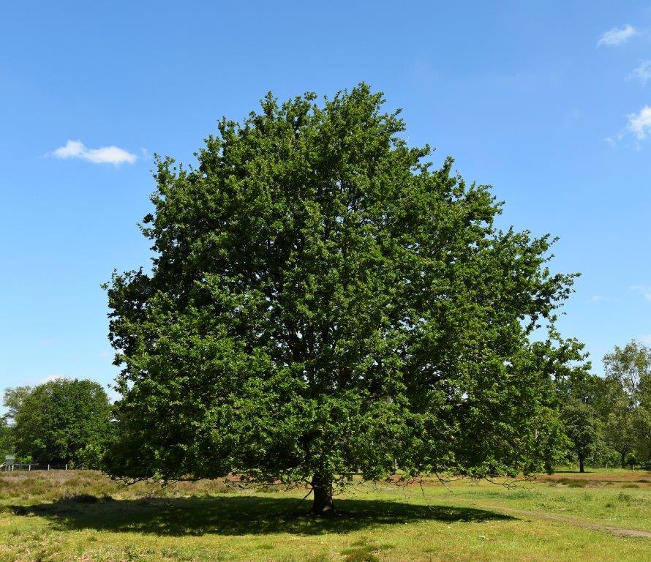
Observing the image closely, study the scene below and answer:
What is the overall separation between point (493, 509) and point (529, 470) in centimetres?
989

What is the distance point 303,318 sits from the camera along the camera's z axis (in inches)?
988

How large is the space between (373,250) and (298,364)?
6178 millimetres

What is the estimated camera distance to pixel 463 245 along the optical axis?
28219 mm

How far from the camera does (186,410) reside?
2250 cm

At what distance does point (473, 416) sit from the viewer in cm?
2505

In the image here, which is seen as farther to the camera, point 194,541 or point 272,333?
point 272,333

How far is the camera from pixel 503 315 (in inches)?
1078

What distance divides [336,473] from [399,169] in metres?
16.0

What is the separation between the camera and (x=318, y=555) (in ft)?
59.6

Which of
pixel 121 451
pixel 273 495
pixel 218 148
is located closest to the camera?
pixel 121 451

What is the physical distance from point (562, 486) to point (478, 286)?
45974 mm

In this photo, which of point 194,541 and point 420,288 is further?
point 420,288

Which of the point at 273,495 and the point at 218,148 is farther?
the point at 273,495

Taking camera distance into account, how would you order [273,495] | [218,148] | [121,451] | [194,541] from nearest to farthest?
[194,541], [121,451], [218,148], [273,495]

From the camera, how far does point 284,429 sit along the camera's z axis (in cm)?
2139

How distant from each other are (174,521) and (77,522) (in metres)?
4.89

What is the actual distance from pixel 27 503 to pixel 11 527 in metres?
14.9

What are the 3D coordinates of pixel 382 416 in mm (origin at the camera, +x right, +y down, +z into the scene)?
(2409, 5692, 22297)

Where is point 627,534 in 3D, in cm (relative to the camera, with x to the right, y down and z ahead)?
(1355, 1135, 2381)

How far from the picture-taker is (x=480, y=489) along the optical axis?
55750 mm

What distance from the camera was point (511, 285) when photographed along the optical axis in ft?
90.5

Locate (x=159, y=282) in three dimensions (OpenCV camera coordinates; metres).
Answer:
(-9.25, 0.06, 29.69)
